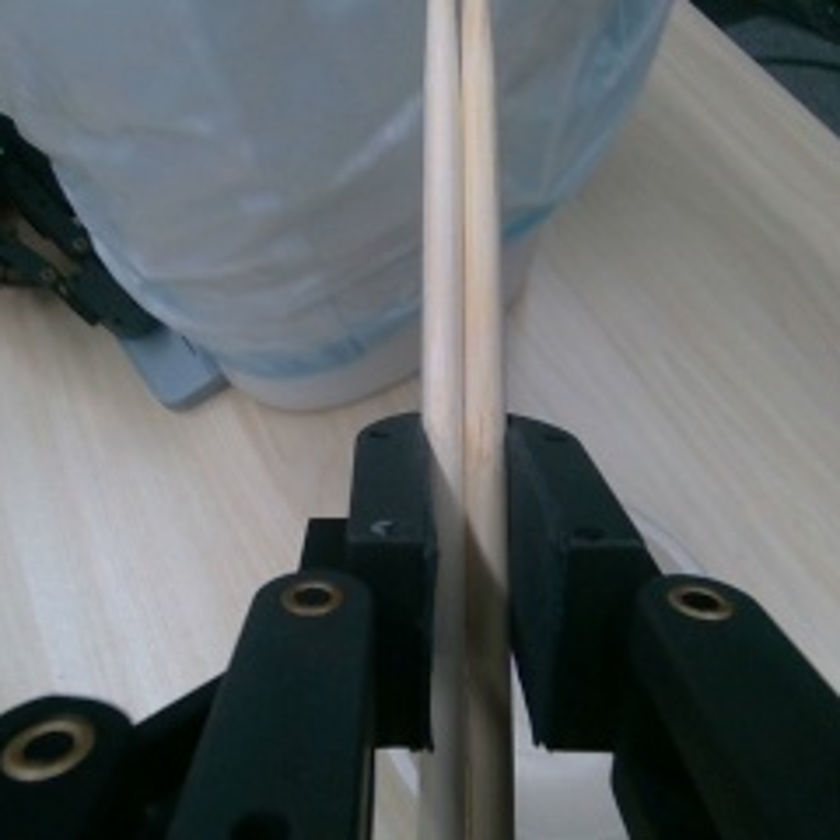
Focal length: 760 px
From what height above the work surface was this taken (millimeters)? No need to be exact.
It's 320 millimetres up.
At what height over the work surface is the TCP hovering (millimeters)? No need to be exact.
The drop is 218 millimetres.
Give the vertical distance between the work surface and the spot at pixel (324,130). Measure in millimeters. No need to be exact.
Its height is 184 millimetres.
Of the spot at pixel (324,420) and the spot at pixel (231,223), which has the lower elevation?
The spot at pixel (324,420) is lower.
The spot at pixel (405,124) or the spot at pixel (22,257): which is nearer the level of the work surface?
It's the spot at pixel (22,257).
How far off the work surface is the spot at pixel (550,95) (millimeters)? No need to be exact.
It's 155 millimetres up.
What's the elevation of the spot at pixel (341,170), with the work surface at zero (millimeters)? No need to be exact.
It's 168 millimetres up.
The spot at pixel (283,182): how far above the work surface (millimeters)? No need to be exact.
It's 171 millimetres up.
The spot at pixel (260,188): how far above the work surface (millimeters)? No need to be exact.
It's 170 millimetres up.
